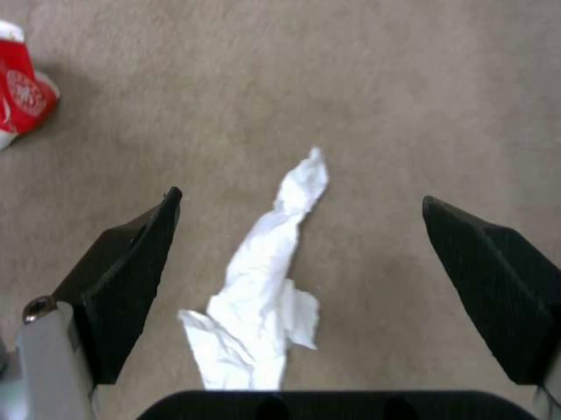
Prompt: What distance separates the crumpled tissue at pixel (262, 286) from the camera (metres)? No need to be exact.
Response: 0.24 metres

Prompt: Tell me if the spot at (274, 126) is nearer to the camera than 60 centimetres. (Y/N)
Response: Y

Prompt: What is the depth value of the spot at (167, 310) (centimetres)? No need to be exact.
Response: 25 centimetres

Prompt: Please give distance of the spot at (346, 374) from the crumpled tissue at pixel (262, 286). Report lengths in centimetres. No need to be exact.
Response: 9 centimetres

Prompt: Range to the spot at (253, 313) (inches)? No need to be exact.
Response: 9 inches

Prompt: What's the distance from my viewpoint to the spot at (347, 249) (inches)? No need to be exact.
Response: 10 inches

